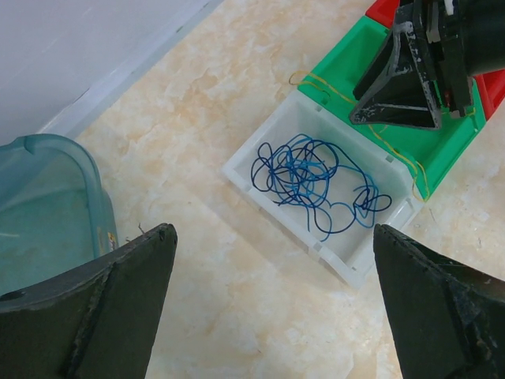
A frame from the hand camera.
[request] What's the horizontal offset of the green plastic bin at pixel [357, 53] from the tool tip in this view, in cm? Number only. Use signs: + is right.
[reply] 9.9
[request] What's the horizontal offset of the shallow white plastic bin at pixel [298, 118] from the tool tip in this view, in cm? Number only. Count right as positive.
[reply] 2.8
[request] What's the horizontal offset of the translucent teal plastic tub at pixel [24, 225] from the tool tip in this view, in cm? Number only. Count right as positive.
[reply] -31.7
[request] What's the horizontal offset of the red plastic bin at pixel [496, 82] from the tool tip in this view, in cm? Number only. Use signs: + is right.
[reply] 25.0
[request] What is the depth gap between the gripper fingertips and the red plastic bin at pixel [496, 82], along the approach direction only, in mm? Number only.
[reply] 254
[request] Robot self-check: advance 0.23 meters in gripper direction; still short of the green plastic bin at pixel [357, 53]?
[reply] yes
